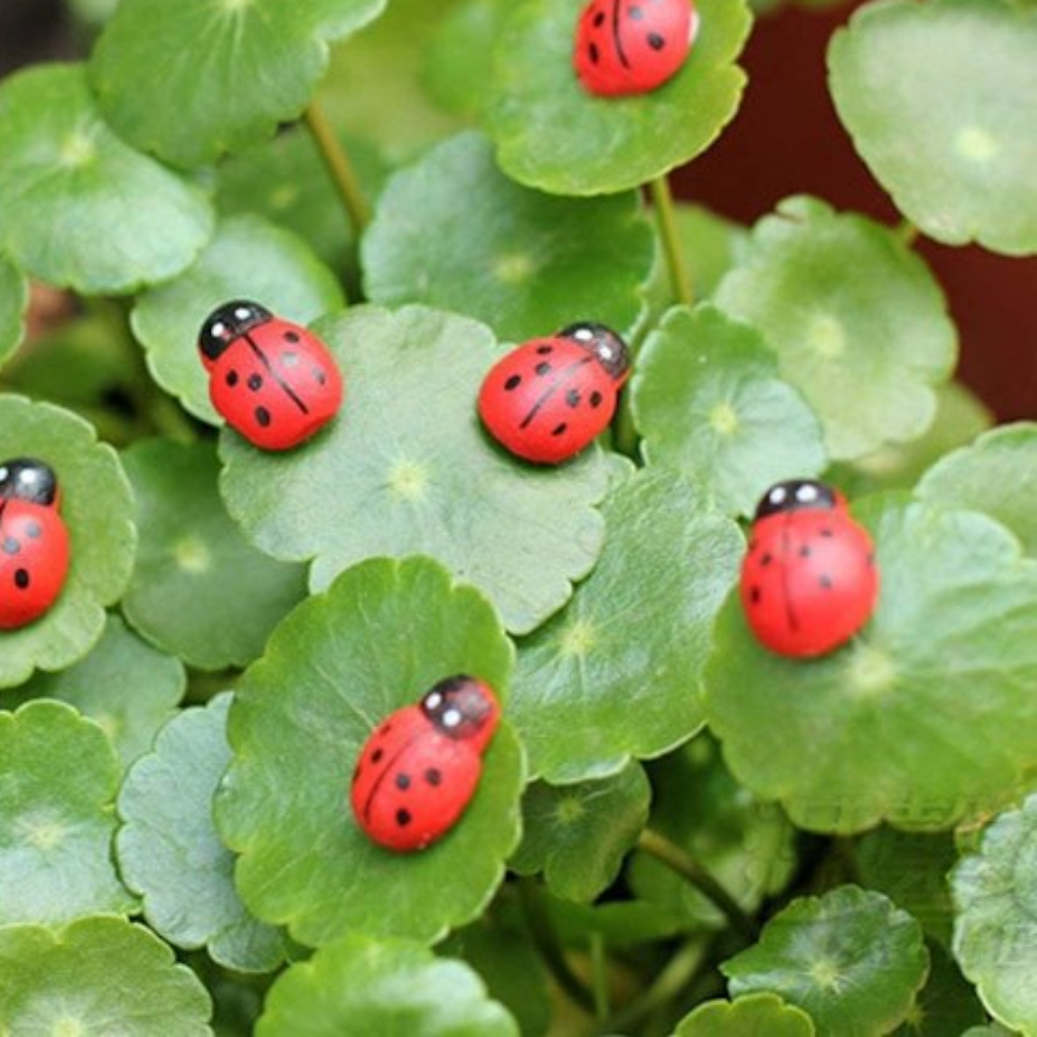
Q1. Quick sanity check: the leaf stem at [339, 169] more than 50 cm out from the camera?
A1. Nope.

Q2. Quick sanity check: the surface at [798, 46] more than 17 cm out from the camera?
A2. Yep.

Q3. Quick sanity check: the plant stem at [671, 240] more than 14 cm out from the camera?
A3. Yep.

Q4. Quick sanity check: the wooden ladybug figurine at [423, 764] more than 9 cm out from the camera?
A4. Yep.

Q5. Quick sanity check: the surface at [292, 501] more than 30 cm out from the camera?
A5. Nope.

Q6. Quick sanity check: the green leaf at [419, 471] more than 50 cm out from the camera?
A6. Nope.

